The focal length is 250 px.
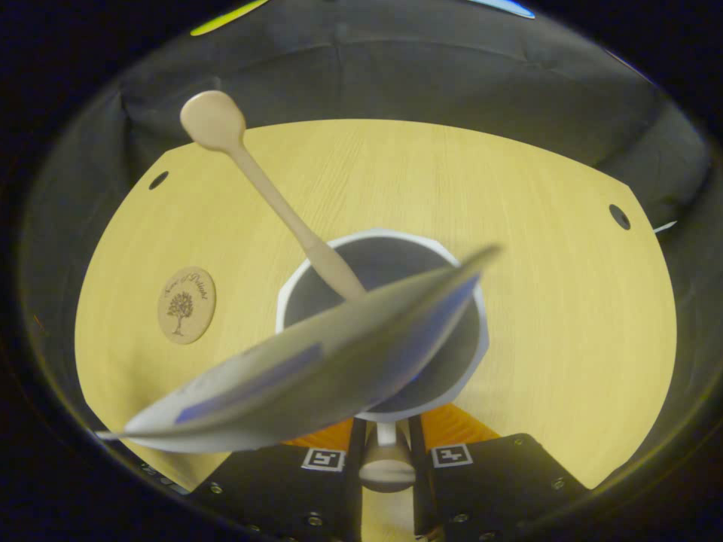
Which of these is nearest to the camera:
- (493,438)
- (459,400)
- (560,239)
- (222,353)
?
(493,438)

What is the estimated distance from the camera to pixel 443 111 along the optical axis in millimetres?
313

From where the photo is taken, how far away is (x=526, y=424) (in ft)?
0.425

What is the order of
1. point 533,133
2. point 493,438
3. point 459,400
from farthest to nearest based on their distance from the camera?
point 533,133
point 459,400
point 493,438

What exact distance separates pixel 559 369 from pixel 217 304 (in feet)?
1.097

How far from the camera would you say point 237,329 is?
0.196m

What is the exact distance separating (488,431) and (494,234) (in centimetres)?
20.6

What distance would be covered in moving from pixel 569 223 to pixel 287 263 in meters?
0.334

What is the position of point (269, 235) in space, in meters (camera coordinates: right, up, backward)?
(-0.096, 0.042, -0.239)

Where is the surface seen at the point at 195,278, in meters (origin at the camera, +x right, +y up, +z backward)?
(-0.183, -0.008, -0.220)

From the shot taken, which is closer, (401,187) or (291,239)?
(291,239)

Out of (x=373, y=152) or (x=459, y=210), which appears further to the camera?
(x=373, y=152)

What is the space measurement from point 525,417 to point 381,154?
1.216 ft

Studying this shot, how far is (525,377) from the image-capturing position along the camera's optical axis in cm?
15.1

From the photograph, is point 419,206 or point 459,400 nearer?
point 459,400

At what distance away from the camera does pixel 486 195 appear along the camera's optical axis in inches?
9.52

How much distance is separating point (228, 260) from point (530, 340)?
30.6 centimetres

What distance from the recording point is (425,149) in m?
0.288

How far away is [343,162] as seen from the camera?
0.929 ft

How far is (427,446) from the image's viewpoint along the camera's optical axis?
7.2 centimetres

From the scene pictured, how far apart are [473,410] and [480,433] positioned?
9.1 cm

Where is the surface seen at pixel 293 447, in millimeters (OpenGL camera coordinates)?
(-30, -81, -70)

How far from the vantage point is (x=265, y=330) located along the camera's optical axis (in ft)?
0.635
